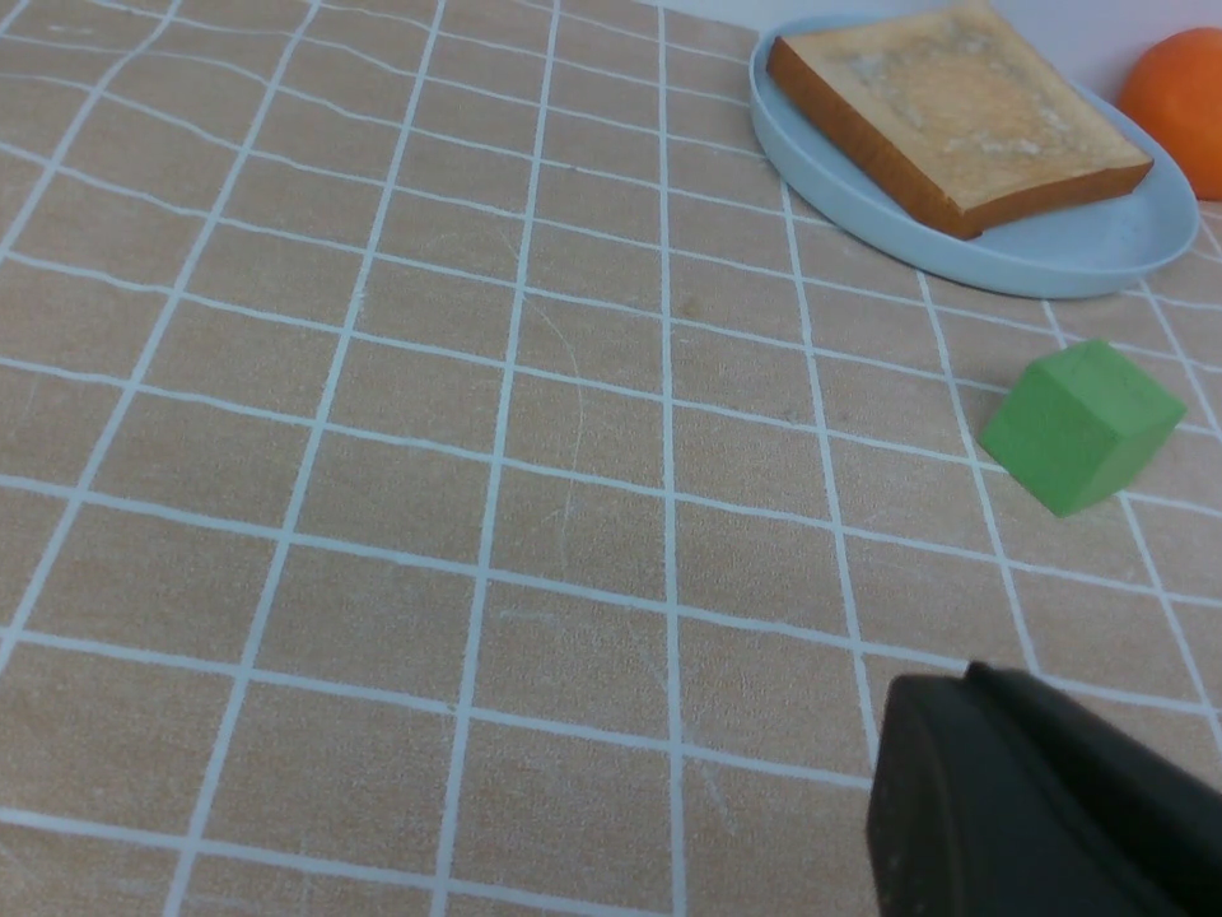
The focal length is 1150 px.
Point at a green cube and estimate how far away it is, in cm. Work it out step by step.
Location: (1081, 422)
Edge pixels: (1028, 489), (1131, 361)
Apparent size = √((1131 − 1028)² + (489 − 361)²) = 164 px
Actual size ≈ 4.7 cm
Depth = focal length × actual size / apparent size = 1150 × 4.7 / 164 = 33.0 cm
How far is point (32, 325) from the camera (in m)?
0.30
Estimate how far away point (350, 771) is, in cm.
23.4
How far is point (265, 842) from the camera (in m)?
0.22
